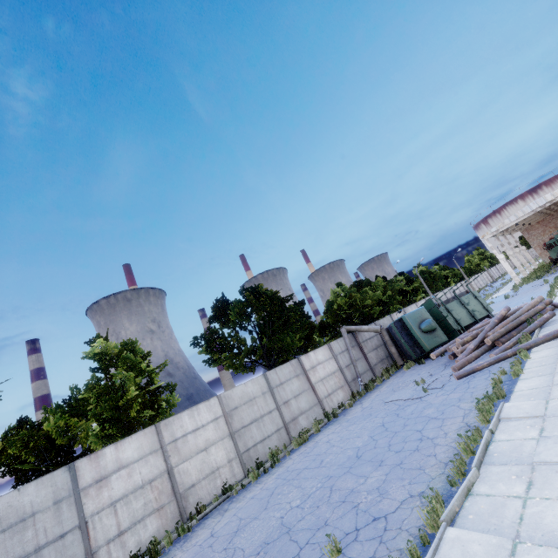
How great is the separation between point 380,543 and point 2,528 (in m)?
10.8

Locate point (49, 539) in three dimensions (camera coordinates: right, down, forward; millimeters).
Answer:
(-7128, 8075, 8656)

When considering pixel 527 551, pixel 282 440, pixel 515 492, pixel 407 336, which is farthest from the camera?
pixel 407 336

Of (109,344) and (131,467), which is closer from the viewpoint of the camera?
(131,467)

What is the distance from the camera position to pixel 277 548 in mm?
6574

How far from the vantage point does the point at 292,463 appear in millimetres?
11609

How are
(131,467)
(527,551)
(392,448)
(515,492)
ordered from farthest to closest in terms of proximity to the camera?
(131,467) > (392,448) > (515,492) > (527,551)

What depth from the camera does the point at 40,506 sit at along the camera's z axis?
888 cm

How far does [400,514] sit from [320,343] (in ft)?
149

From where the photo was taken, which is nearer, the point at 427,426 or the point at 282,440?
the point at 427,426

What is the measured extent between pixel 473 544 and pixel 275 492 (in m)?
6.97

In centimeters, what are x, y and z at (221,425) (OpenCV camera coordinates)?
(-266, 683, 1298)

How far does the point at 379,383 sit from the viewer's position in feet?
60.8

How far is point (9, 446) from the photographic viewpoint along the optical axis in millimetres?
11805

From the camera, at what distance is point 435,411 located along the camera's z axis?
10.2m

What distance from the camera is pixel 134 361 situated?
1331 cm

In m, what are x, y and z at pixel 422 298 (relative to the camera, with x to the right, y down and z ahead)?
(17.30, 2.37, 33.66)

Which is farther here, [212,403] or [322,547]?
[212,403]

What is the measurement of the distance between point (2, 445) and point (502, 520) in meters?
17.6

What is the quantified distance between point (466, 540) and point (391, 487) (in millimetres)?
2608

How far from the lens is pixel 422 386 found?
12617 mm

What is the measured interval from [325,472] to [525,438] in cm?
581

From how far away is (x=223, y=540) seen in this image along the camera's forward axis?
26.6 feet
